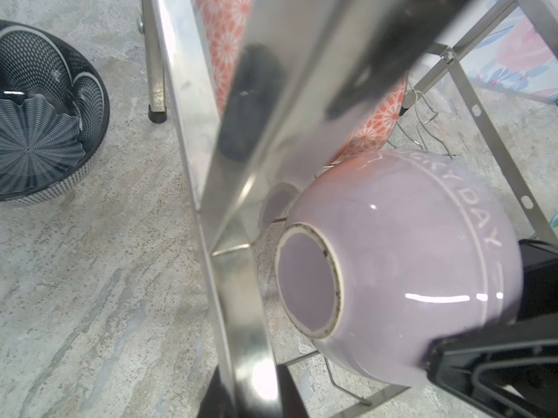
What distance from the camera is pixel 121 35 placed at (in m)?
0.26

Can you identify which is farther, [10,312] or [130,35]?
[130,35]

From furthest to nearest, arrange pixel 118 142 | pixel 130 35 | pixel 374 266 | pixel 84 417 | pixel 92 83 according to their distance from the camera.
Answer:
pixel 130 35 > pixel 118 142 > pixel 92 83 > pixel 84 417 > pixel 374 266

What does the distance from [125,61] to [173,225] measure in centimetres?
16.0

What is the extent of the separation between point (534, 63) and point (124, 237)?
72.4cm

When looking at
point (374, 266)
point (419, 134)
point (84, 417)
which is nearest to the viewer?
point (374, 266)

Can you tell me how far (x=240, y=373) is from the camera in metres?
0.06

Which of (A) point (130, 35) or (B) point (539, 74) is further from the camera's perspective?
(B) point (539, 74)

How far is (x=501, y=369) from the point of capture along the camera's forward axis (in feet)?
0.36

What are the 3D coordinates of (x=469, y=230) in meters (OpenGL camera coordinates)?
(0.069, -0.008, -0.106)

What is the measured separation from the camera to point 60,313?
16.4 centimetres

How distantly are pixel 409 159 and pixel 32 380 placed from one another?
237 mm

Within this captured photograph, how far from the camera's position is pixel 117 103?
0.23m

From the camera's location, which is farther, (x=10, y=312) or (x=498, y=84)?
(x=498, y=84)

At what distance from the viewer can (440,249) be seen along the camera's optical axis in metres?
0.10

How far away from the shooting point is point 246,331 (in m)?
0.06

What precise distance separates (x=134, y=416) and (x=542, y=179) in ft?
2.02

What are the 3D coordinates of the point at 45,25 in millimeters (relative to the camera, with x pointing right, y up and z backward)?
(-210, 155, -236)

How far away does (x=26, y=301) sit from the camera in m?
0.16

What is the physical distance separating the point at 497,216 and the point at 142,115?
0.26m

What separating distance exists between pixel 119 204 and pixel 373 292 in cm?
19.1

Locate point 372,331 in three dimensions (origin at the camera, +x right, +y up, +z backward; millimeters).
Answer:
(36, -44, -106)

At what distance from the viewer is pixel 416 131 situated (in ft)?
1.27
